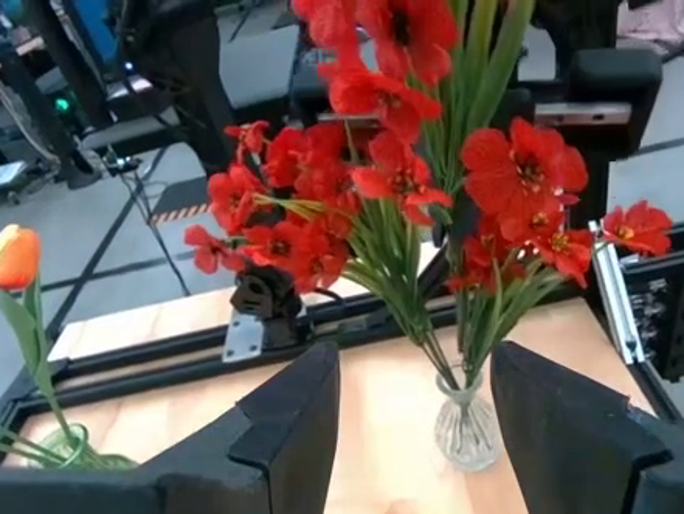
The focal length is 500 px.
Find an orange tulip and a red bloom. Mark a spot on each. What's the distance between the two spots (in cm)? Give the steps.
Orange tulip: at (6, 261), depth ~ 32.5 cm
Red bloom: at (635, 230), depth ~ 26.4 cm
Difference in the image plane ~ 37.8 cm
Depth difference = 32.5 - 26.4 = 6.1 cm
Straight-line distance = sqrt(difference in the image plane**2 + depth difference**2) = sqrt(37.8**2 + 6.1**2) = 38.3 cm
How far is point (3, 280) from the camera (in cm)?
32.4
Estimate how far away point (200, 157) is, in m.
0.474
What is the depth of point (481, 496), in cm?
44.4
